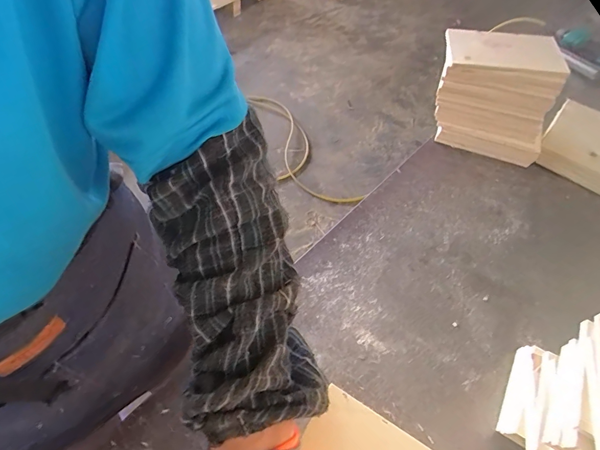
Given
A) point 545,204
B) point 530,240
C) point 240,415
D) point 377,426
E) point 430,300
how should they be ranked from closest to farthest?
1. point 240,415
2. point 377,426
3. point 430,300
4. point 530,240
5. point 545,204

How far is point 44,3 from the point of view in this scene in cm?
18.6

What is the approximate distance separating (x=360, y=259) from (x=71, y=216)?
1.330ft

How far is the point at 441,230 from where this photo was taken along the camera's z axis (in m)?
0.597

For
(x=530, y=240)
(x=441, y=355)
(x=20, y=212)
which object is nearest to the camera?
(x=20, y=212)

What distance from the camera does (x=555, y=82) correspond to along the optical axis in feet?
1.913

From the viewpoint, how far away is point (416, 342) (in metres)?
0.495

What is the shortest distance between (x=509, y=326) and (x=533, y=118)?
1.288 ft

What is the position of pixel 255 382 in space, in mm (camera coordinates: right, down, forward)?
(-31, 109, 257)

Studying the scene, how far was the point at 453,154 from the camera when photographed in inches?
28.79

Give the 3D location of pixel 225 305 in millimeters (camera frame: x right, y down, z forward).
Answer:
(-55, 59, 270)

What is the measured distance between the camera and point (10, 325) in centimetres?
30.3

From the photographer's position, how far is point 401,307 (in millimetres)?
525

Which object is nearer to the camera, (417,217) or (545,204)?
(417,217)

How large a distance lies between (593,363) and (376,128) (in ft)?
5.671

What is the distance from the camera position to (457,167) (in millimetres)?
717

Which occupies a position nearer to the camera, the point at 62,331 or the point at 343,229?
the point at 62,331

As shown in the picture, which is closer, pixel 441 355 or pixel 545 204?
pixel 441 355

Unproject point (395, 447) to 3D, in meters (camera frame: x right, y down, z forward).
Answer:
(0.083, 0.194, 0.323)

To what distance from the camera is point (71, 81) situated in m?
0.217

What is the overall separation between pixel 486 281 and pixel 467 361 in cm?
13.8

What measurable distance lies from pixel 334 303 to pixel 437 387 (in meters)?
0.171

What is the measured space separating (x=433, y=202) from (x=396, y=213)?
0.066m
